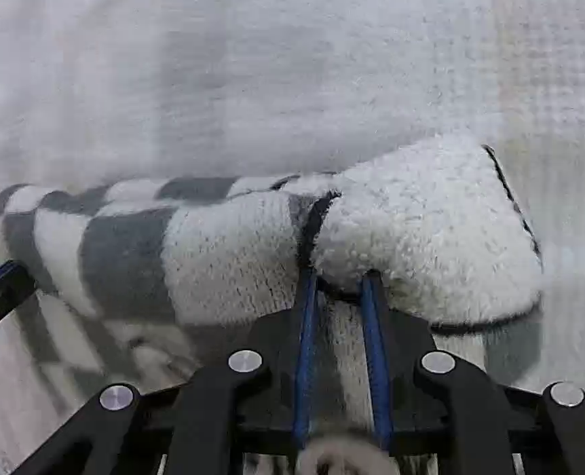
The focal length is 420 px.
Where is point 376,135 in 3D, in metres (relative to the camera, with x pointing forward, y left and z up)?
(0.211, -0.044, 0.053)

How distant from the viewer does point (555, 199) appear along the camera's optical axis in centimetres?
18.1

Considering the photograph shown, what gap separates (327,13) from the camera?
8.34 inches

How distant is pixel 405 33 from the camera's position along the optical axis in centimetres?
19.7

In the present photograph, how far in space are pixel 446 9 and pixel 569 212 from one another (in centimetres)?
12.6

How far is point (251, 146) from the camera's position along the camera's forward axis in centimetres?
24.0

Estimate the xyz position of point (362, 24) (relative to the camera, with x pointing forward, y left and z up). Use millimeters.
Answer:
(205, -37, 116)

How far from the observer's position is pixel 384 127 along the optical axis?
0.21 meters

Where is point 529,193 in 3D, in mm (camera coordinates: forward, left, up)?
(186, -118, 19)

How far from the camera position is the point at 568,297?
184 mm

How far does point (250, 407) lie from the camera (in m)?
0.08

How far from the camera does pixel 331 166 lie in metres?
0.22

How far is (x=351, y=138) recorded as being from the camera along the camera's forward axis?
0.711ft

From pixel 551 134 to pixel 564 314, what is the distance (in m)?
0.10

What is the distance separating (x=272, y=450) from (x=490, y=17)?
216 millimetres
